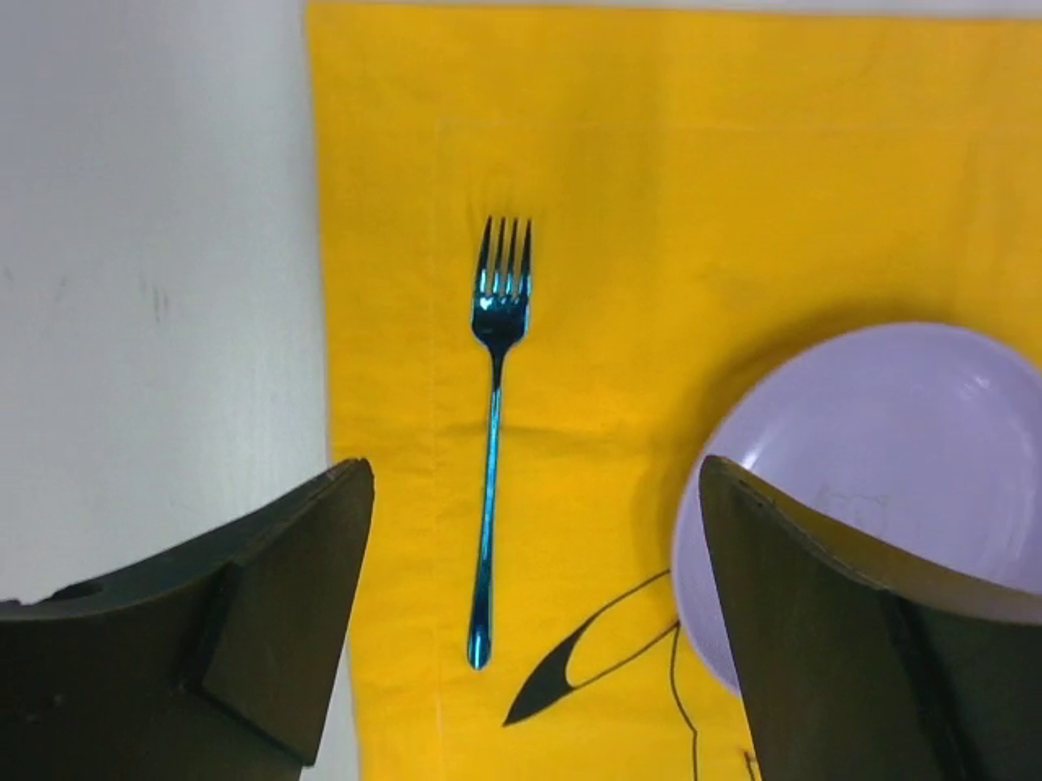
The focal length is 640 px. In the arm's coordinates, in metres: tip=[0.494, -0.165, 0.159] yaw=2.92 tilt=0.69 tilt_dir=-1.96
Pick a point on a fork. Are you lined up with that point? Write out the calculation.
Fork: at (495, 440)
Where the gripper would land if lowered vertically: (497, 382)
Error right in the image ~ -0.001 m
Error up in the image ~ -0.026 m
Image right, in the arm's axes = (cos(yaw), sin(yaw)) = (cos(2.92), sin(2.92)) = (-0.976, 0.220)
Image up, in the arm's axes = (-sin(yaw), cos(yaw)) = (-0.220, -0.976)
Move = error right * image right + error up * image up = -0.001 * (-0.976, 0.220) + (-0.026) * (-0.220, -0.976) = (0.007, 0.025) m
Goal = tip + move = (0.494, -0.165) + (0.007, 0.025) = (0.501, -0.140) m
Length of the move = sqrt(0.007**2 + 0.025**2) = 0.026 m
Lined up (within 0.02 m)? 0.026 >= 0.02, so no
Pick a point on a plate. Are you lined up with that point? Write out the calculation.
Plate: at (888, 472)
Where the gripper would land if lowered vertically: (497, 382)
Error right in the image ~ 0.183 m
Error up in the image ~ -0.047 m
Image right, in the arm's axes = (cos(yaw), sin(yaw)) = (cos(2.92), sin(2.92)) = (-0.976, 0.220)
Image up, in the arm's axes = (-sin(yaw), cos(yaw)) = (-0.220, -0.976)
Move = error right * image right + error up * image up = 0.183 * (-0.976, 0.220) + (-0.047) * (-0.220, -0.976) = (-0.168, 0.086) m
Goal = tip + move = (0.494, -0.165) + (-0.168, 0.086) = (0.326, -0.079) m
Length of the move = sqrt((-0.168)**2 + 0.086**2) = 0.189 m
Lined up (within 0.02 m)? 0.189 >= 0.02, so no
